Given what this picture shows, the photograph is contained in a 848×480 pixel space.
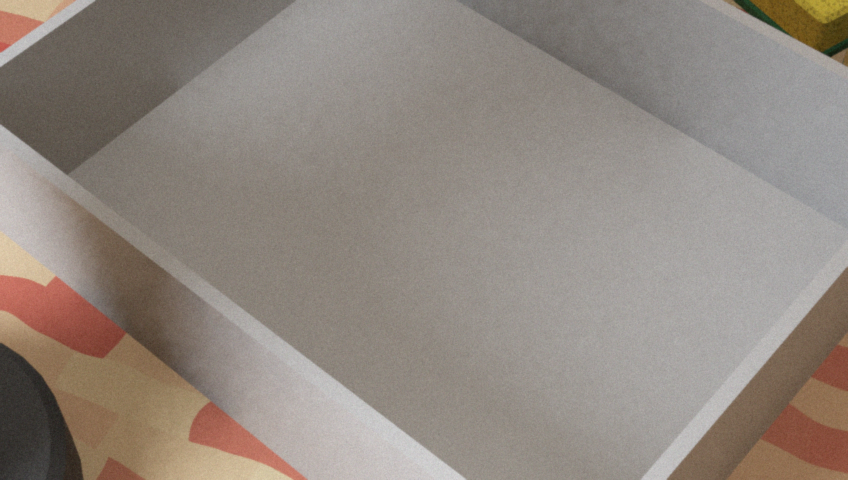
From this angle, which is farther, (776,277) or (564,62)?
(564,62)

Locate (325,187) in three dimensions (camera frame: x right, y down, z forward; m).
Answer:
(-0.038, -0.020, 0.546)

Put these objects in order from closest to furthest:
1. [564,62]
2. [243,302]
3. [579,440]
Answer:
[579,440]
[243,302]
[564,62]

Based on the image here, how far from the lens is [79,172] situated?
1.812 ft

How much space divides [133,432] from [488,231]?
0.488ft

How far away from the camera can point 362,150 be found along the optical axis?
1.827 feet

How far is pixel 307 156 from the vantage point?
55.5cm

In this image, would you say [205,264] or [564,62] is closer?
[205,264]

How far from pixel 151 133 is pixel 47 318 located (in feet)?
0.297

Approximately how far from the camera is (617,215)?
0.535 m

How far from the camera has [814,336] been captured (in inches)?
17.96

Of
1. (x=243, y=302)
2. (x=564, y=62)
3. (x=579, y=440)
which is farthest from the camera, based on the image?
(x=564, y=62)

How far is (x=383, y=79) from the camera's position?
1.902ft

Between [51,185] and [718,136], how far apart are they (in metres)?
0.250

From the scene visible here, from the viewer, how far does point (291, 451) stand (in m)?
0.467

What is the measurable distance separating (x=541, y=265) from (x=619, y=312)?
34 millimetres

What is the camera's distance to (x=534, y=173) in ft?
1.799

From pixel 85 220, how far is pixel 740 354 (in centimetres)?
22.8

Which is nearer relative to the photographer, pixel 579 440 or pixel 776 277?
pixel 579 440

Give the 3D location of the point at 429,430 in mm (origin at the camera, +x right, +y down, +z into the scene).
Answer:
(2, 64, 481)

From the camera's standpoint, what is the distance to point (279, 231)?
1.749 feet

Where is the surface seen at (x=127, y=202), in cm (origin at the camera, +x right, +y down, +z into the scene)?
(-11.3, -1.4, 54.3)
